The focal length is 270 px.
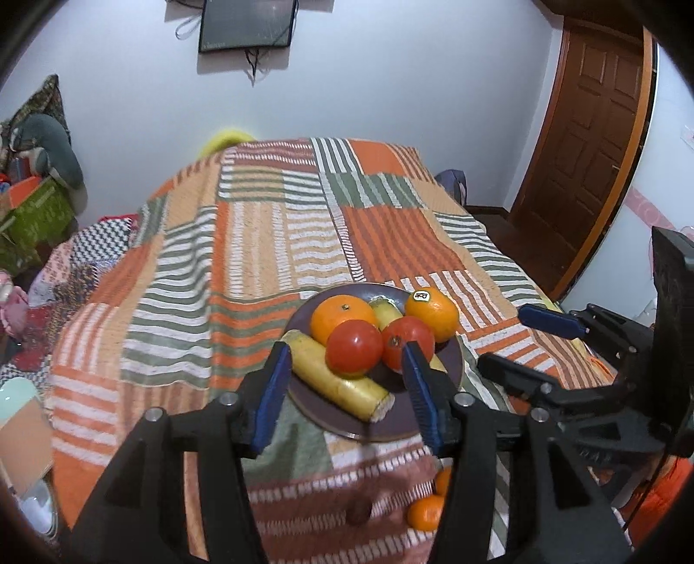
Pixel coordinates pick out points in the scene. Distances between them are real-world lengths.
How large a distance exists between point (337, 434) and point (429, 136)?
1.595 metres

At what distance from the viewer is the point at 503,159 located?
164.1cm

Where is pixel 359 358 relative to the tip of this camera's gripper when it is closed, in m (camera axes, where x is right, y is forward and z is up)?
(0.009, 0.066, -0.025)

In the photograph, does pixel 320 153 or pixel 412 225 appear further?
pixel 320 153

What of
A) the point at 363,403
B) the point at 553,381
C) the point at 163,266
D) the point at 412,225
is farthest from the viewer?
the point at 412,225

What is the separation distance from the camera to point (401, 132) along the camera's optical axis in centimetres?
130.1

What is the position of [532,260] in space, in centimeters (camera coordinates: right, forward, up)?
(139.4, 165.9, 14.6)

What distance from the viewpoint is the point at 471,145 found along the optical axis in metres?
1.483

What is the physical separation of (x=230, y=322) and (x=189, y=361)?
0.216 ft

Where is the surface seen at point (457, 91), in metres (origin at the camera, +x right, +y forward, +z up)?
(0.640, 1.175, 1.102)

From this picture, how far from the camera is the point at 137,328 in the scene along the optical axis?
233 millimetres

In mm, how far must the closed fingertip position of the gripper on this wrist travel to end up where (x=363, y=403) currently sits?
97

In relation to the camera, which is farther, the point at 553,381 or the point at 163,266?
the point at 163,266

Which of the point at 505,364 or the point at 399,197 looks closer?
the point at 505,364

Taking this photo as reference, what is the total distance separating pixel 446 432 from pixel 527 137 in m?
2.352

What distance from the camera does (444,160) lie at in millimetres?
1517

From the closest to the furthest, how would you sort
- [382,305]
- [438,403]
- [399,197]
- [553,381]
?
[438,403], [553,381], [382,305], [399,197]

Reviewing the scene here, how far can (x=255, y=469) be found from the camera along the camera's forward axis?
0.567 feet

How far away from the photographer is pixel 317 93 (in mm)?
1023

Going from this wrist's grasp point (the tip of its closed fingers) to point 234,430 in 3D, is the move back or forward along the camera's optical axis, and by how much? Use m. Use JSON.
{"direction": "back", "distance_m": 0.074}

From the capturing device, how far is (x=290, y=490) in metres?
0.163

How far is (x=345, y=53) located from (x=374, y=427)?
1370 mm

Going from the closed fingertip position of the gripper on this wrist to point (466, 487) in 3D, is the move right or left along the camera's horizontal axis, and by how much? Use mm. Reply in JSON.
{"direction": "right", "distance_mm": 25}

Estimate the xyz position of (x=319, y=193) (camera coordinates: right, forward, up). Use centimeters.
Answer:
(-5.5, 48.4, 16.3)

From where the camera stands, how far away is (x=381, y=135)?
1280 millimetres

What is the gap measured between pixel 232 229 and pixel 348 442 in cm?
33.1

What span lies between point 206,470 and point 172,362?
249 millimetres
